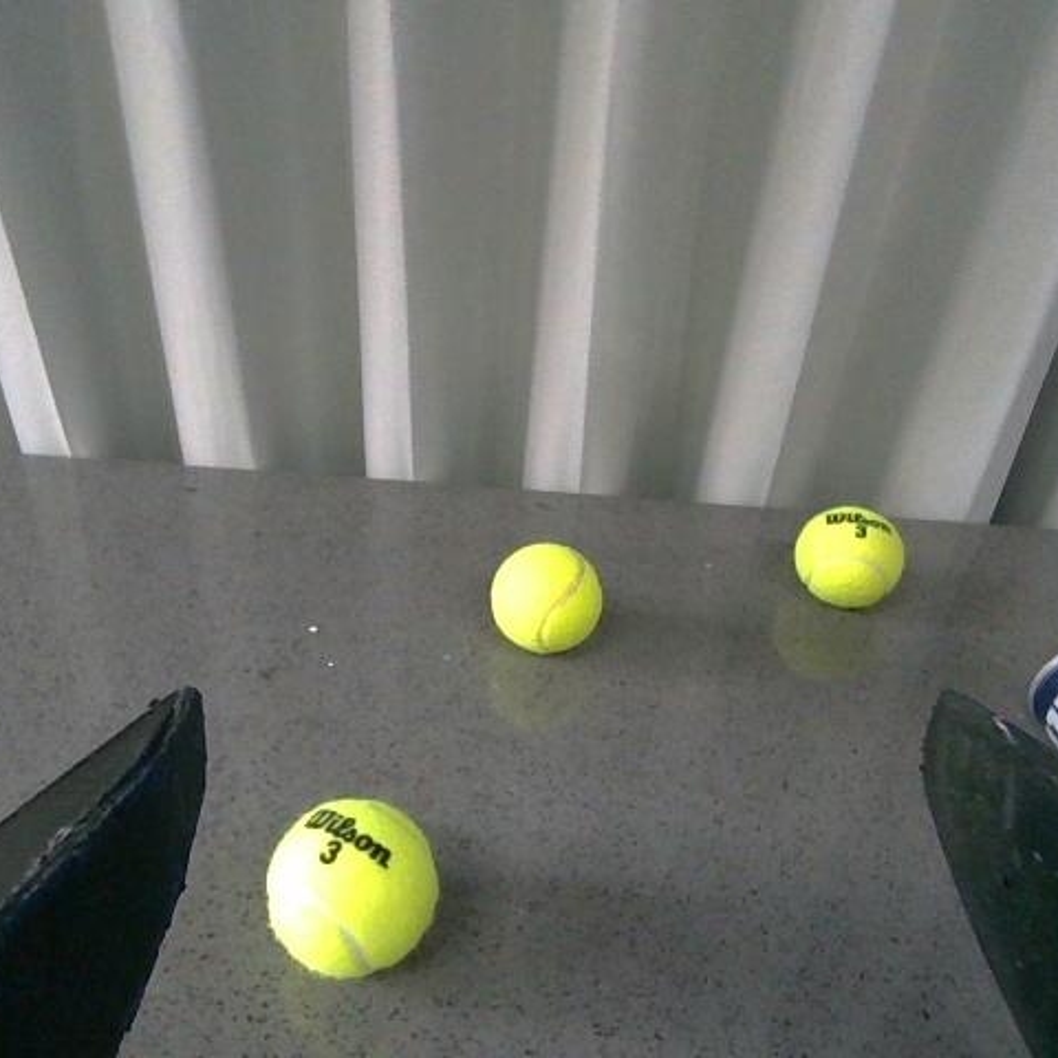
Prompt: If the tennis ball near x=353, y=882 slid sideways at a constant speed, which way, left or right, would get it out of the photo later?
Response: Right.

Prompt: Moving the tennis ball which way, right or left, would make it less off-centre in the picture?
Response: Right.

